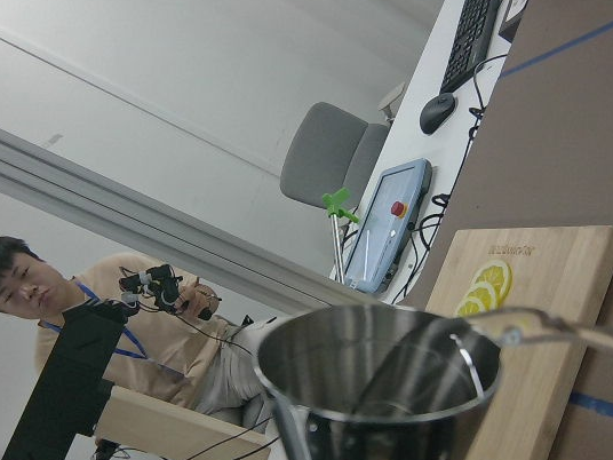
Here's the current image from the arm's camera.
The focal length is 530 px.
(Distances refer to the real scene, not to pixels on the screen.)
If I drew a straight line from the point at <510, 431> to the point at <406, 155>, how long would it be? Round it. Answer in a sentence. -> Between the point at <510, 431> and the point at <406, 155>, the distance is 92 cm.
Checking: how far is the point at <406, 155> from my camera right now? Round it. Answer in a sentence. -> Measured from the camera, the point at <406, 155> is 128 cm away.
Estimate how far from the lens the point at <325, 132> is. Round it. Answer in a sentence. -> The camera sees the point at <325, 132> at a depth of 215 cm.
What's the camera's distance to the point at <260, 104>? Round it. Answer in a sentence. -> The camera's distance to the point at <260, 104> comes out to 269 cm.
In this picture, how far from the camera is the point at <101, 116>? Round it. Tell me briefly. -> The depth of the point at <101, 116> is 247 cm.
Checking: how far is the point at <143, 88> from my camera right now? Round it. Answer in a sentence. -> The camera's distance to the point at <143, 88> comes out to 253 cm.
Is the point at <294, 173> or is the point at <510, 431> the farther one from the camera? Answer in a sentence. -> Comparing the point at <510, 431> and the point at <294, 173>, the more distant object is the point at <294, 173>.
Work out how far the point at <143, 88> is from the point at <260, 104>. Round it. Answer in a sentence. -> A string stretched from the point at <143, 88> to the point at <260, 104> would measure 55 cm.
